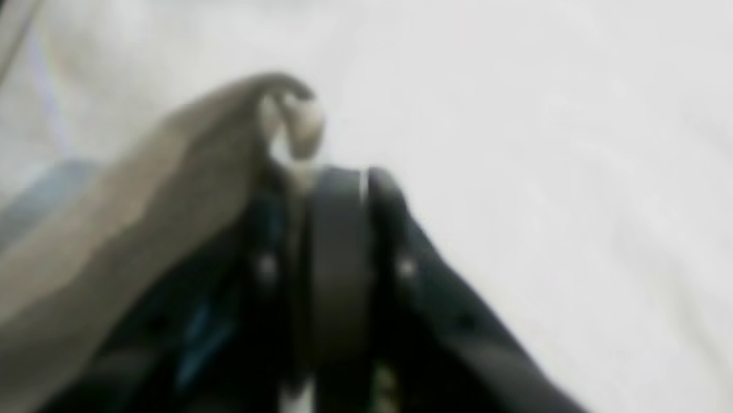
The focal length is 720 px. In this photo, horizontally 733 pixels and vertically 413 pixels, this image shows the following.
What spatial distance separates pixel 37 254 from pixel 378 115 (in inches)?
3.30

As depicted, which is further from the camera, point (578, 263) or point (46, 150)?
point (578, 263)

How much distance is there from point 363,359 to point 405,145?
8.5cm

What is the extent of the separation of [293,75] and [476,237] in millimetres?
60

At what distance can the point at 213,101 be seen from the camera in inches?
6.18

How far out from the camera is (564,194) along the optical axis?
0.638 ft

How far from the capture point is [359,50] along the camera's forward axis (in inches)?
6.92

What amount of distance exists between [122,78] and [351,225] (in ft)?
0.240

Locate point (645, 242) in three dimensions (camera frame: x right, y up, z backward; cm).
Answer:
(7.7, -1.0, -20.4)

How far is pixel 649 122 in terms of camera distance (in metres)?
0.212

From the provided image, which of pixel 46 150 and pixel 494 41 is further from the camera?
pixel 494 41

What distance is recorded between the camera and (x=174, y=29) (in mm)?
157

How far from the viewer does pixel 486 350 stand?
0.081 meters

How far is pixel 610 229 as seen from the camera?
0.199 meters

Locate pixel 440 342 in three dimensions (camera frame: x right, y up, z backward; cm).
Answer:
(0.8, -1.6, -8.2)

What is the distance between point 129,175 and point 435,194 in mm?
73

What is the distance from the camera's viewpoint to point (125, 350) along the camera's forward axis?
0.255 ft

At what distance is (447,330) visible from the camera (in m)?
0.084

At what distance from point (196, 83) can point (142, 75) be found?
0.012m

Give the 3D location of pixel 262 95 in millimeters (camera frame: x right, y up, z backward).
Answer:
(-24, 25, -162)

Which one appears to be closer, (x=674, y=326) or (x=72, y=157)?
(x=72, y=157)
